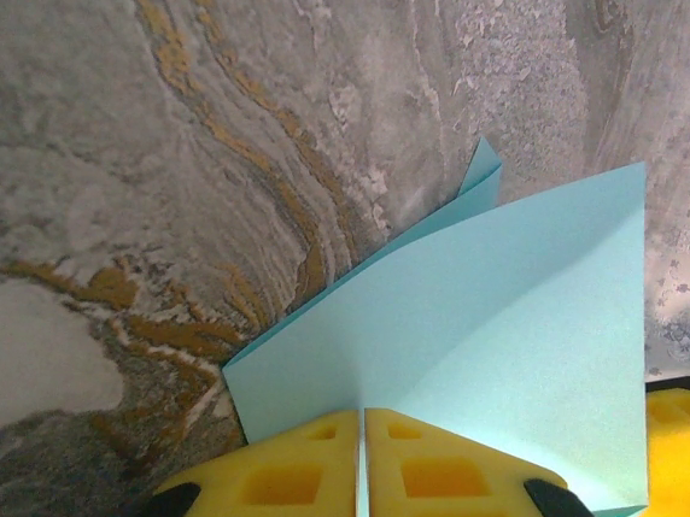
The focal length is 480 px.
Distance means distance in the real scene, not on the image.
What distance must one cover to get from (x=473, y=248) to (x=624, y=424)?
71mm

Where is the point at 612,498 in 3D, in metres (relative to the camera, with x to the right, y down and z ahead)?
(0.074, 0.066, 0.129)

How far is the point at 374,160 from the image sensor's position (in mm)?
80

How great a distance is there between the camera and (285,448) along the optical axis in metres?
0.073

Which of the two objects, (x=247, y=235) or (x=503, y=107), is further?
(x=503, y=107)

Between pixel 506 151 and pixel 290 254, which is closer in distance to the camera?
pixel 290 254

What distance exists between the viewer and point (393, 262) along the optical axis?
0.087 meters

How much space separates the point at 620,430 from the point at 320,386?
3.51 inches

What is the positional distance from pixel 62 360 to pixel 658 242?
0.433 metres

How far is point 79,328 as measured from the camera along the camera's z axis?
1.99 inches

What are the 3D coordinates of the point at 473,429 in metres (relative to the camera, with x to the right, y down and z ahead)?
(0.029, 0.038, 0.104)

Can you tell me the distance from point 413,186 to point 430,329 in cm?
2.8

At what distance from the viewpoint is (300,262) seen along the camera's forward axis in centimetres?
7.3

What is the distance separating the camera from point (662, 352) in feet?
1.974

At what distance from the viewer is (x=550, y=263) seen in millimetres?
100

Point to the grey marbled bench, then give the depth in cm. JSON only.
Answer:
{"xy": [139, 148], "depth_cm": 5.0}

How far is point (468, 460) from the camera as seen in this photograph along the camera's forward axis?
0.225 feet

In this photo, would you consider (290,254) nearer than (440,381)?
Yes
